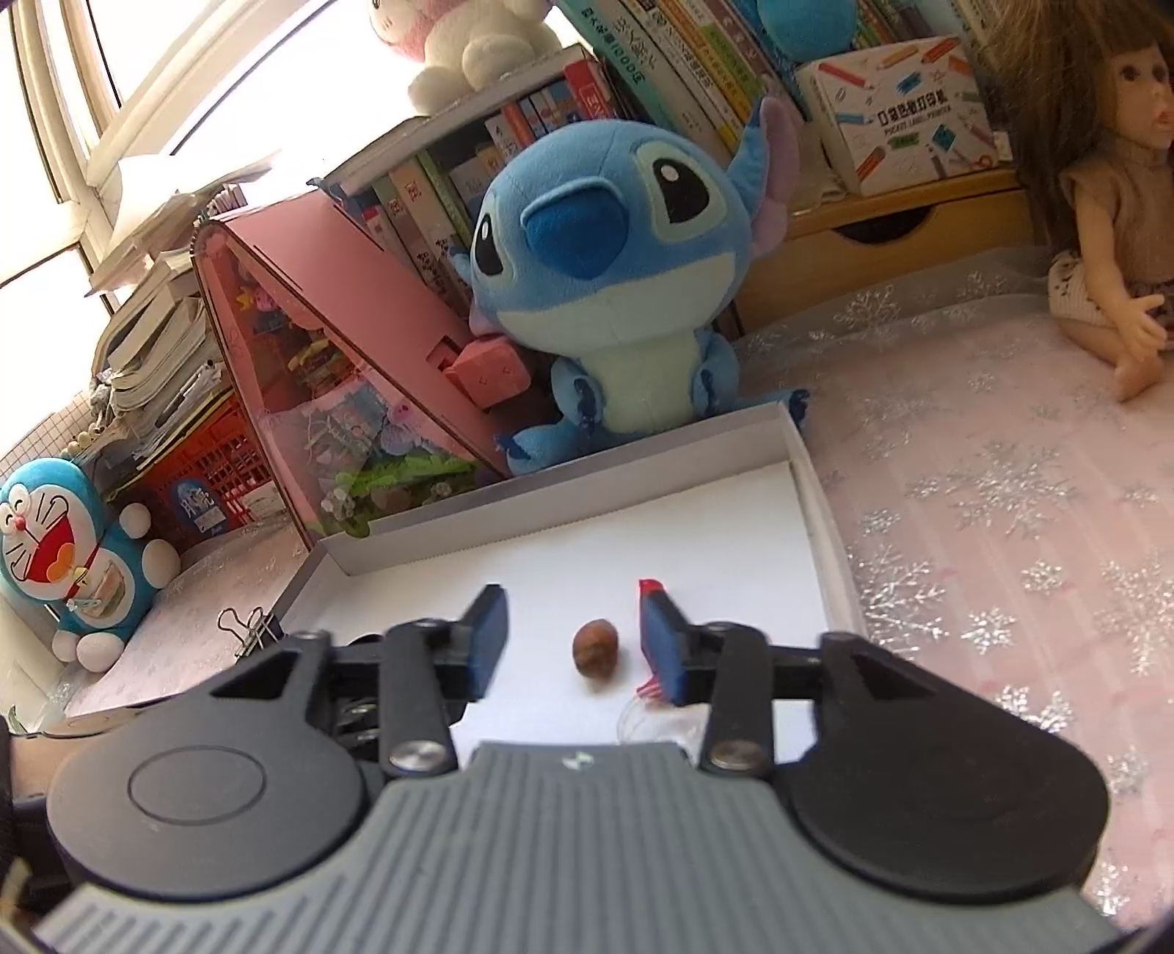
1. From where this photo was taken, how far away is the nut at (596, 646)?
7.7 inches
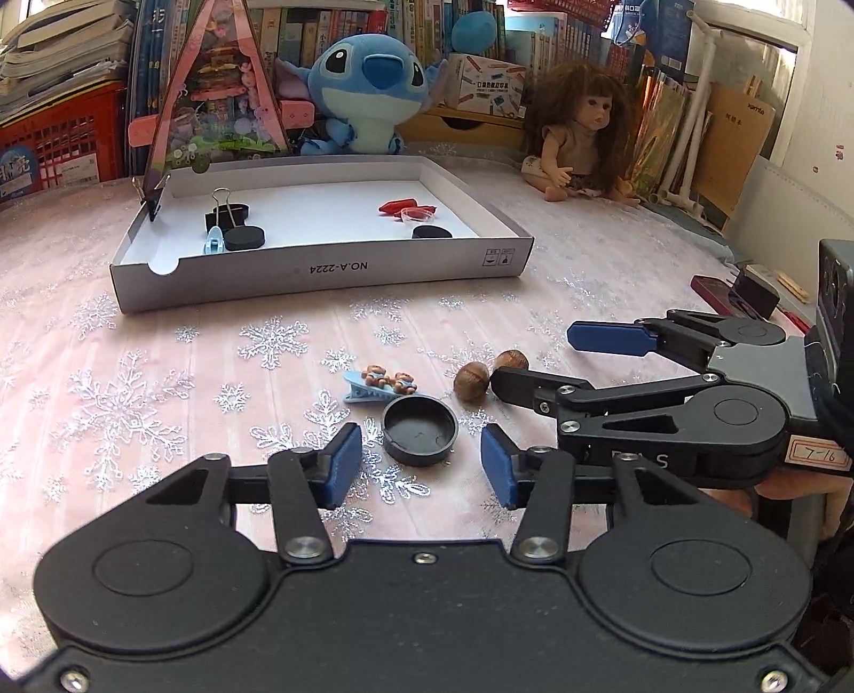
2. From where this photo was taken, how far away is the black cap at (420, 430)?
6.9 inches
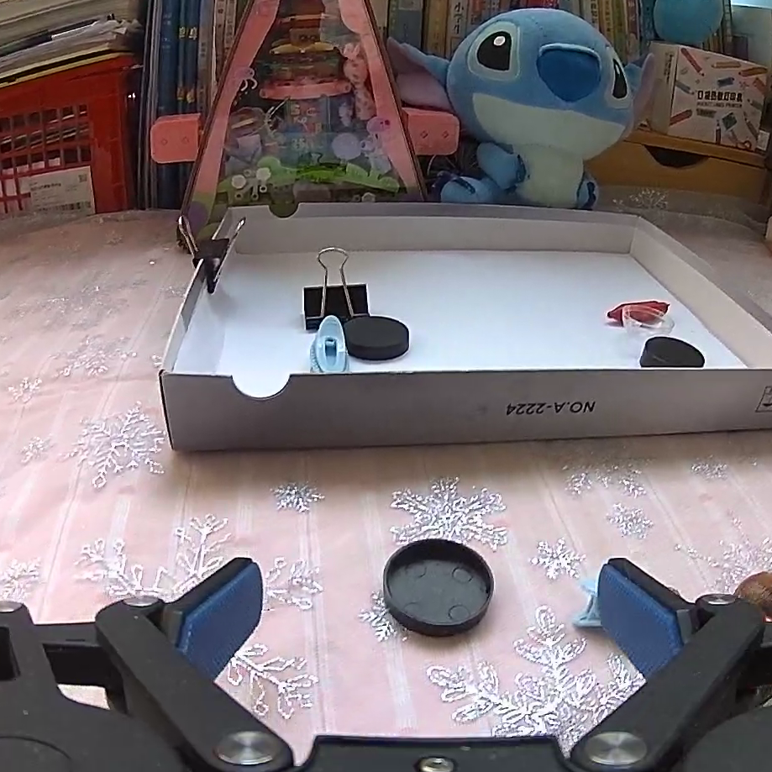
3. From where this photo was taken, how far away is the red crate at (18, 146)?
16.0 inches
